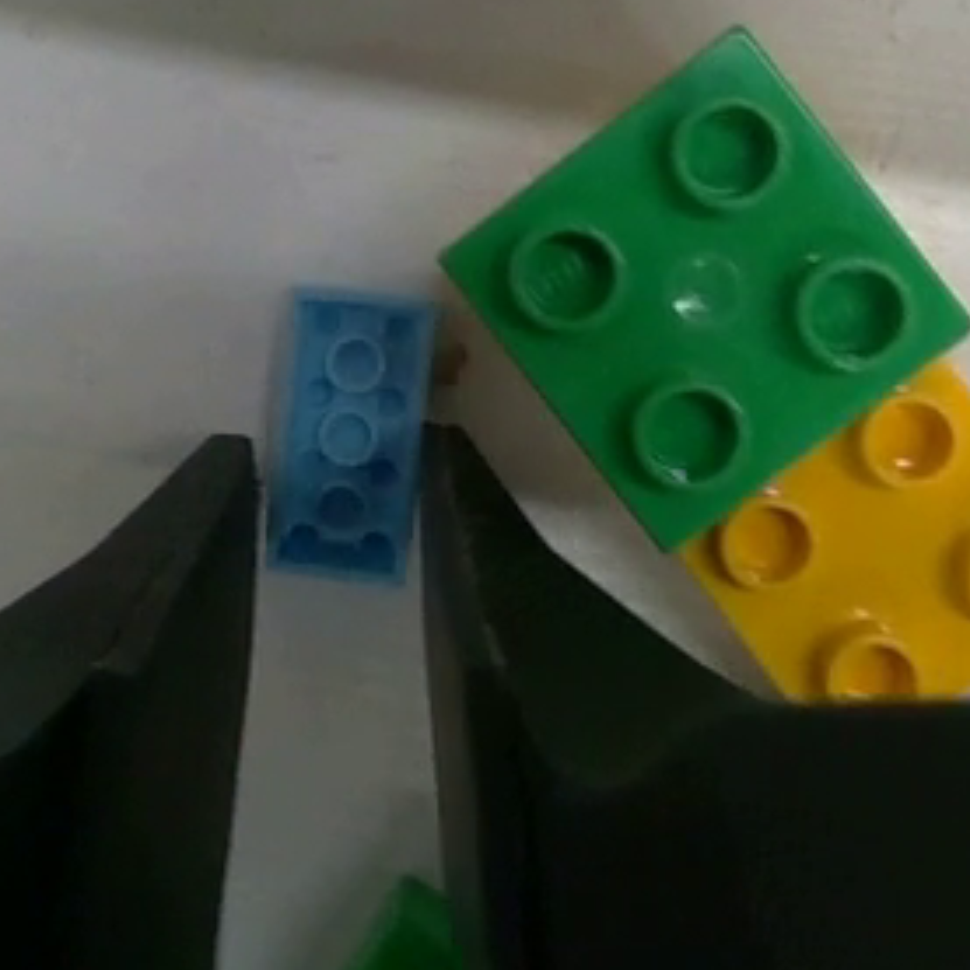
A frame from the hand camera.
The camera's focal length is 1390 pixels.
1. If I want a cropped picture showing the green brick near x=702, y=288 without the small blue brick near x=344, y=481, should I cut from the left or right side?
left
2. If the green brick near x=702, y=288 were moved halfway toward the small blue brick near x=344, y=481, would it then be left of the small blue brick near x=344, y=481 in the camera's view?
no
